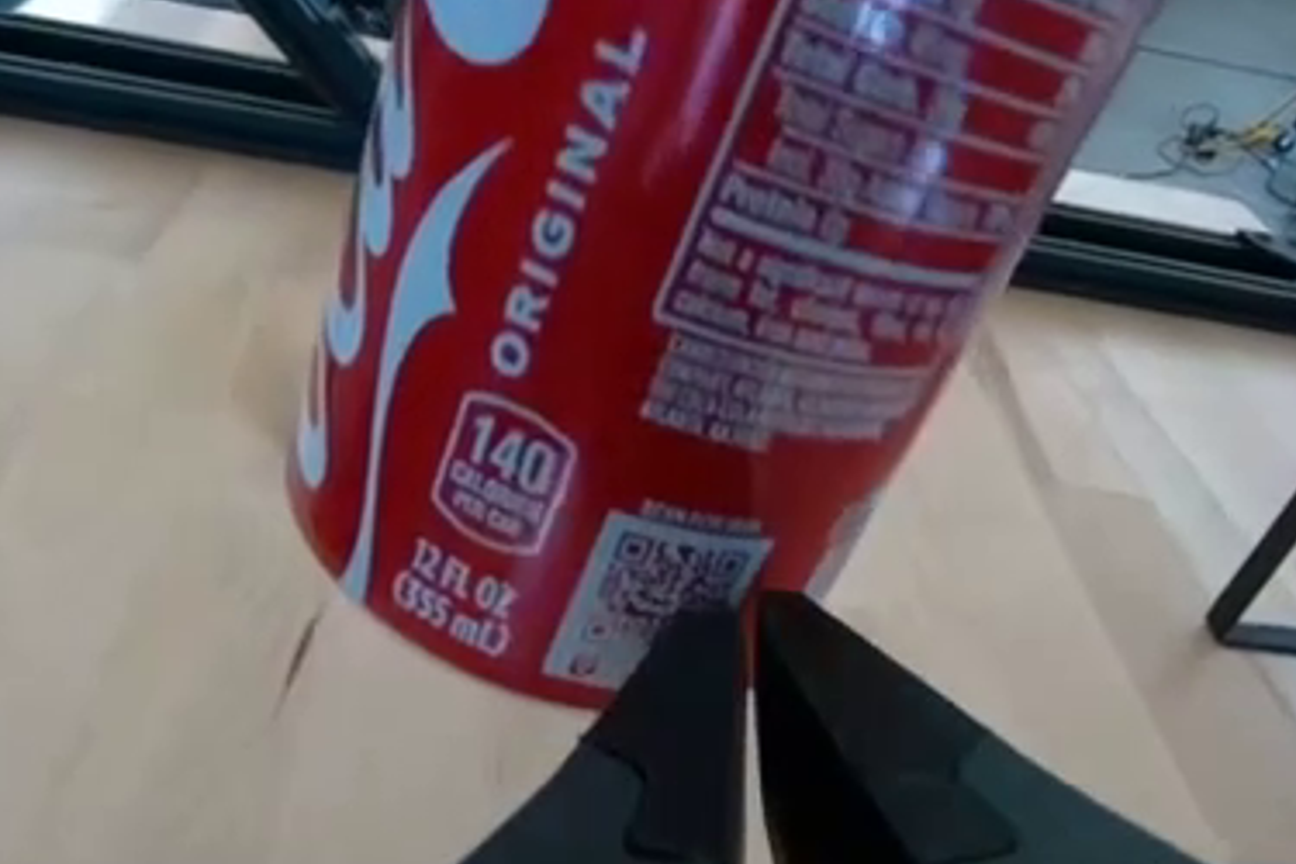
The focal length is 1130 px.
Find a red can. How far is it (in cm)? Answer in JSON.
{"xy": [765, 50], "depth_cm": 8.3}
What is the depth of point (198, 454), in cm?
34.1
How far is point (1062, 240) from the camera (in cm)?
58.8
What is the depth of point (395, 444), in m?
0.105
